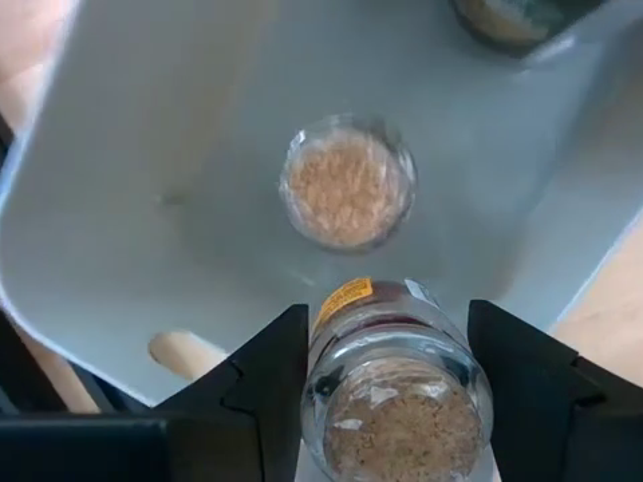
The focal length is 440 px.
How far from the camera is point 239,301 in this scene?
18.4cm

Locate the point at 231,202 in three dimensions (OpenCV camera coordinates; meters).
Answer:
(-0.036, -0.015, 0.178)

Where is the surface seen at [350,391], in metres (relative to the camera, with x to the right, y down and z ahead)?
(0.005, 0.026, 0.075)

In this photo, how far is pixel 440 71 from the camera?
0.505ft

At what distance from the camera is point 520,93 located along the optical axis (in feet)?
0.497

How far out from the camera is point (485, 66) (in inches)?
5.95

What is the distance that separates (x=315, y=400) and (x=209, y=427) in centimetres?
3.4

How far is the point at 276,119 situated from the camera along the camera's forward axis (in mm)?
168

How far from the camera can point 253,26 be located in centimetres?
16.1

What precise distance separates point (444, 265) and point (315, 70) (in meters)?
0.090

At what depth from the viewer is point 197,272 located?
18.1 cm

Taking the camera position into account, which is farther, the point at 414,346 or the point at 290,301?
the point at 290,301

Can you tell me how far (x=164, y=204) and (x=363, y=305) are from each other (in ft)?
0.359

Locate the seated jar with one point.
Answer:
(348, 182)

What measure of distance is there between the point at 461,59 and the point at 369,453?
0.134 m

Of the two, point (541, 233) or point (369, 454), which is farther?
point (541, 233)

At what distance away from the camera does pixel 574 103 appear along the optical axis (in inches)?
5.91

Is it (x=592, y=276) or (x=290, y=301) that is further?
(x=290, y=301)
